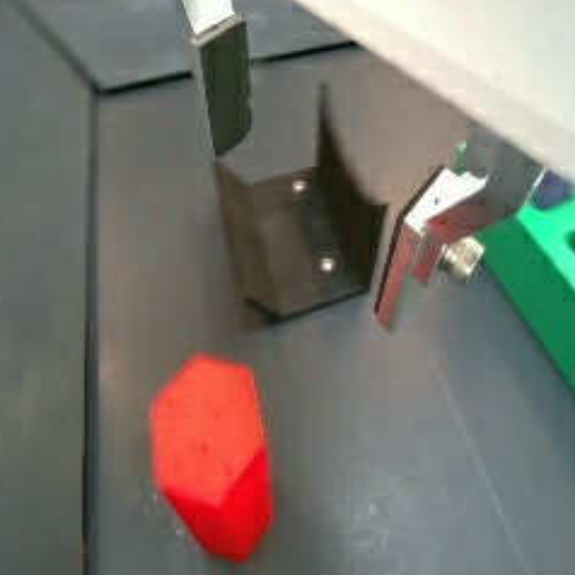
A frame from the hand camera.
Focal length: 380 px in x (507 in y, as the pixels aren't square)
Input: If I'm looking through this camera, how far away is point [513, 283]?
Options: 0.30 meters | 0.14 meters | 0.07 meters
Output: 0.30 meters
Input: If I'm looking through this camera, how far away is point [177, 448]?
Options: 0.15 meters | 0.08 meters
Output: 0.15 meters
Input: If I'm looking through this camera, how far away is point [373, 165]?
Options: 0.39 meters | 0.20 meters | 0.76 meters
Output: 0.39 meters
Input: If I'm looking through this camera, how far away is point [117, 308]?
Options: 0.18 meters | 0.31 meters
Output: 0.31 meters
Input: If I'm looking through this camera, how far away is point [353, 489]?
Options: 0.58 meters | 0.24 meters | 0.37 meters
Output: 0.24 meters
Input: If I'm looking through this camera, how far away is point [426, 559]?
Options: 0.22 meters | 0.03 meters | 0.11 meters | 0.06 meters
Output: 0.22 meters
